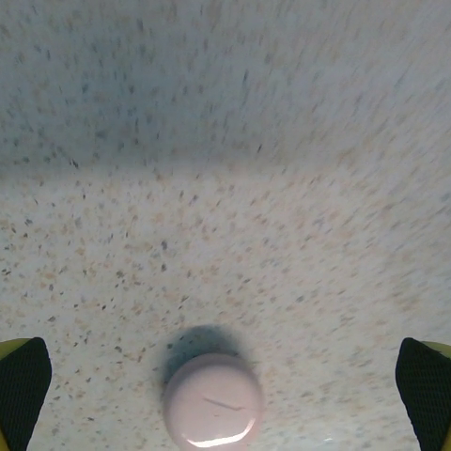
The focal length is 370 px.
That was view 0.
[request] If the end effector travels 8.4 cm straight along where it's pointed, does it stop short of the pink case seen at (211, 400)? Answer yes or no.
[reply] No
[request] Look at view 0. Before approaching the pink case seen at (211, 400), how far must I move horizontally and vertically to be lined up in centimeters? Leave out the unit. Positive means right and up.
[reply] (-0.5, -7.8)
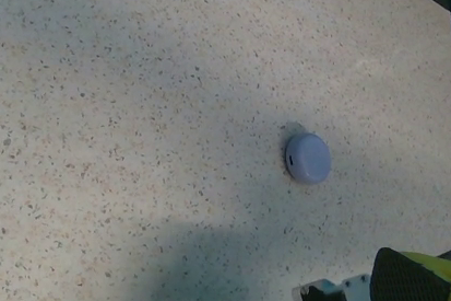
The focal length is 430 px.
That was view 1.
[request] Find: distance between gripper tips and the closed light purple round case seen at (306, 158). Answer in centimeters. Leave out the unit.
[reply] 32.3
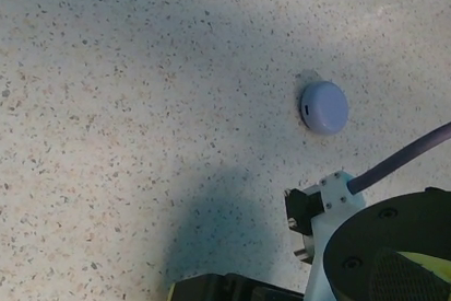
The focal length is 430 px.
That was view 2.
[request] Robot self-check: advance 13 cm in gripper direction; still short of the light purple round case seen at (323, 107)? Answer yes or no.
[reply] Yes
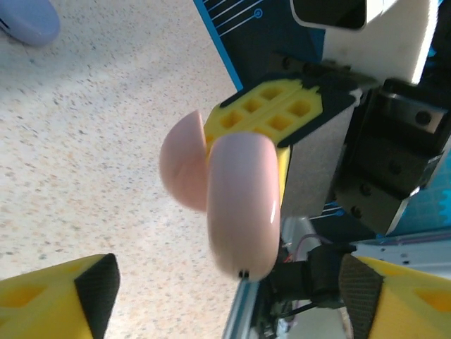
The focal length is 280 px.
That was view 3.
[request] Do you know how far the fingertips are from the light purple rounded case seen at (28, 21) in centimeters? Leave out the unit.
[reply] 24.8
